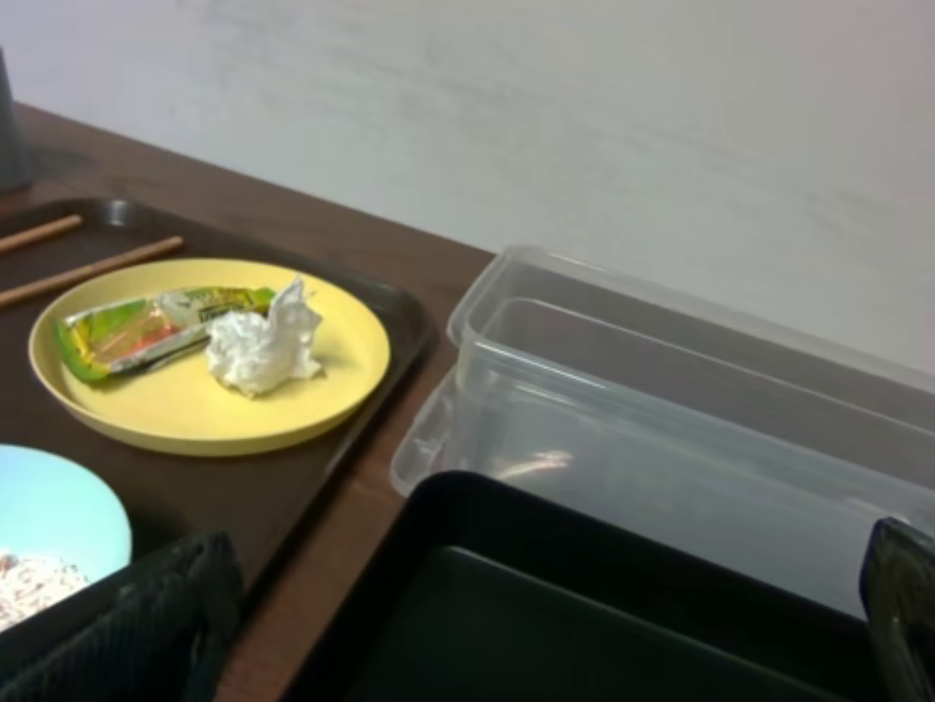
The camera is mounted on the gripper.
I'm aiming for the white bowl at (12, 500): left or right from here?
Left
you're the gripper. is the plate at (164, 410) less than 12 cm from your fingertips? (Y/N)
N
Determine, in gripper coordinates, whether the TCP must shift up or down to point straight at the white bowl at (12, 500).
Down
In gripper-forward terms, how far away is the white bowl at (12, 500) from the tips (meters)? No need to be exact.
Approximately 0.11 m
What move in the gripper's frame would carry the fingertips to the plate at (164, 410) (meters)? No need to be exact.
0.19 m to the left, 0.09 m down and 0.21 m forward
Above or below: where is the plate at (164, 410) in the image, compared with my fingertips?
Above
